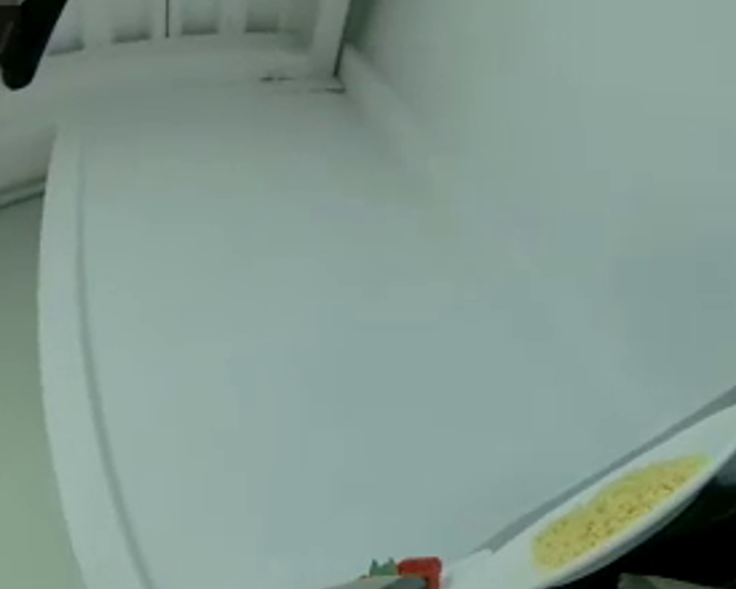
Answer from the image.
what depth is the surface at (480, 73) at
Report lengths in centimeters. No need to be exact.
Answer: 104 centimeters
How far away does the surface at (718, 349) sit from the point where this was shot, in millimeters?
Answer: 572 millimeters
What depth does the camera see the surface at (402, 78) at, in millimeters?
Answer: 1343 millimeters
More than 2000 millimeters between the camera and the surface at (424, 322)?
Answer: no
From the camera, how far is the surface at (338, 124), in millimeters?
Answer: 1465 millimeters
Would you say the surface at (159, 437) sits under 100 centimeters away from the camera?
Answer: yes
